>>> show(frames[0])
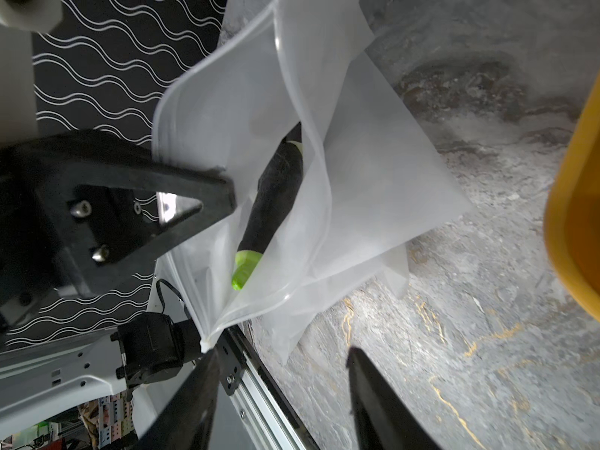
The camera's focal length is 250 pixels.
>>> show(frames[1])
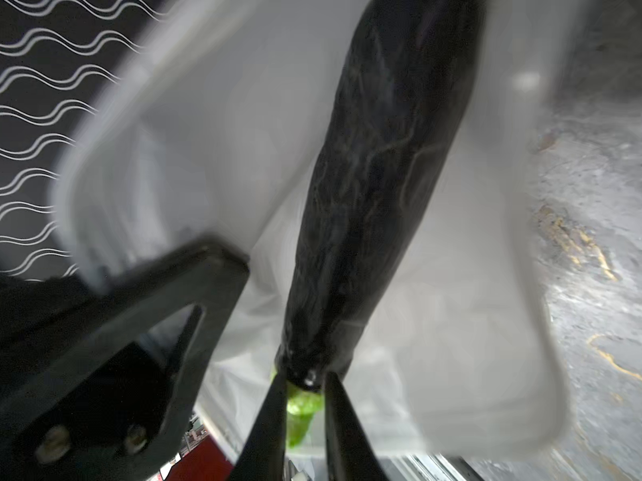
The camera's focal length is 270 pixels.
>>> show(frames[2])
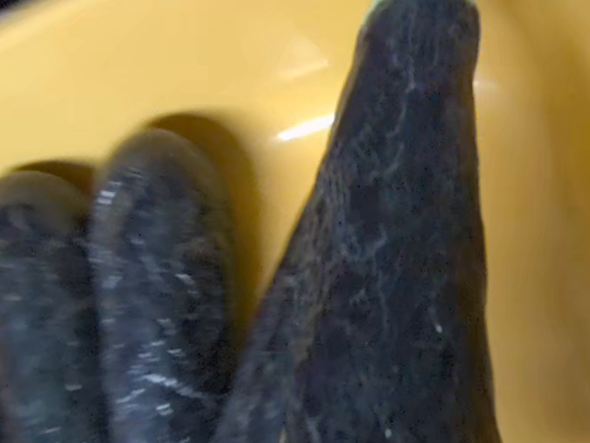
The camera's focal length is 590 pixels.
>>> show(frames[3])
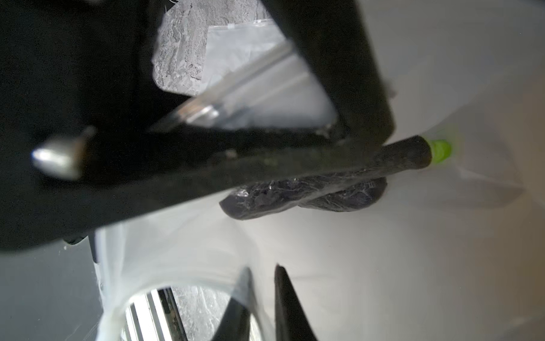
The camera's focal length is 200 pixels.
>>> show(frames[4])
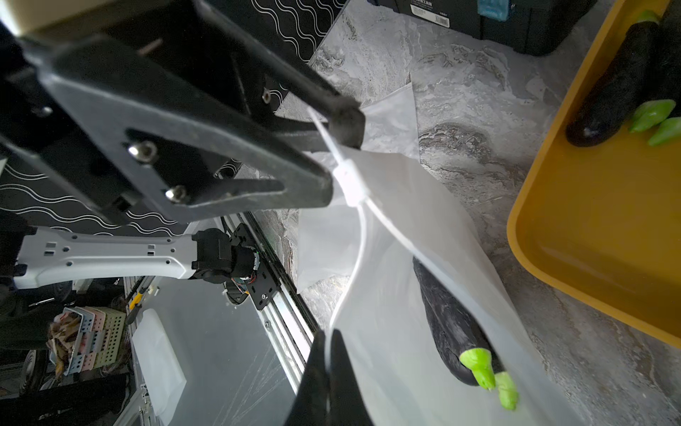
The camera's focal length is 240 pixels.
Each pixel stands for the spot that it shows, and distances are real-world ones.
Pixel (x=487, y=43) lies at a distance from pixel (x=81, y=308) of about 158 centimetres.
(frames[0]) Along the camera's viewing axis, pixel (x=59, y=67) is 37 centimetres out.
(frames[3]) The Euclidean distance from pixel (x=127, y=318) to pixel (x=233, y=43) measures 40 centimetres.
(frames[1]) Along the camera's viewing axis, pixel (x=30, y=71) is 34 centimetres out.
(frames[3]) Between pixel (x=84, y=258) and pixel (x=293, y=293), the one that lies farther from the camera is pixel (x=84, y=258).
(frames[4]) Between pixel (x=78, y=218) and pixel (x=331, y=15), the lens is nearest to pixel (x=78, y=218).
